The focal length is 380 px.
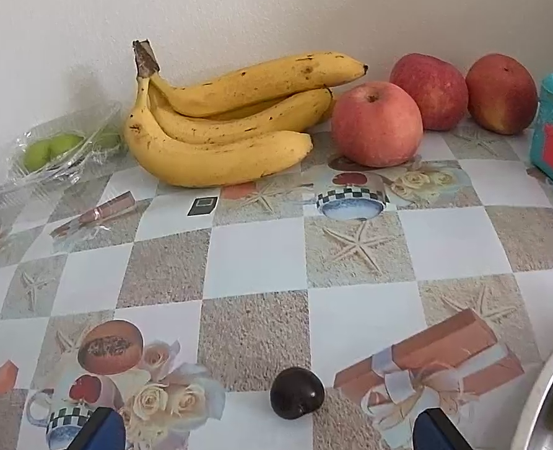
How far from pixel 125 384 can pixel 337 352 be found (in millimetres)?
128

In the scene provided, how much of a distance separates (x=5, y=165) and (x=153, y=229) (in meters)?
0.289

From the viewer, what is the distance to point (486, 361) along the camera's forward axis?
17.2 centimetres

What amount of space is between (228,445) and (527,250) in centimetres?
22.5

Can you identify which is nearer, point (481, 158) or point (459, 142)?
point (481, 158)

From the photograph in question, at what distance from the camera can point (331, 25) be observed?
35.5 centimetres

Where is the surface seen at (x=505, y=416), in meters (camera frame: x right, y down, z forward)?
(0.119, 0.090, 0.149)

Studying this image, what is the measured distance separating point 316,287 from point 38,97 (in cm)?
42.4

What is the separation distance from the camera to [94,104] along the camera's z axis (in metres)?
0.411

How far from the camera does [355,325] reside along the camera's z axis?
0.665ft

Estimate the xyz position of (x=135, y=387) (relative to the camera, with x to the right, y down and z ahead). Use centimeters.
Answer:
(-8.4, 9.4, 19.9)

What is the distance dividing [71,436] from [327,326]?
17.2cm

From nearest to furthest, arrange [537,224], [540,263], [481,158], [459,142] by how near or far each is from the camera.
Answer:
[540,263] → [537,224] → [481,158] → [459,142]

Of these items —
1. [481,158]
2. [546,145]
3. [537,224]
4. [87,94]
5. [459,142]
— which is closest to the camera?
[537,224]

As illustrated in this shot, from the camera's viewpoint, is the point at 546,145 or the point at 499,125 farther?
the point at 499,125

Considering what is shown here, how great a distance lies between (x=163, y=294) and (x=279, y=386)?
0.112 meters

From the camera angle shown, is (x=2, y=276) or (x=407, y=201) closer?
(x=407, y=201)

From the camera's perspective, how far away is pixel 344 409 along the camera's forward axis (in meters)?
0.171

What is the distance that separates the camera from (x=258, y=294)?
0.228 metres

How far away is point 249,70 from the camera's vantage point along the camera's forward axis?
1.054ft

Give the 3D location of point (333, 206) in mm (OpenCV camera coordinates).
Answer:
(41, -14, 272)

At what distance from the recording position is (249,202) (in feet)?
0.957

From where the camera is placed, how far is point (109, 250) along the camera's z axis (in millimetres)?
287
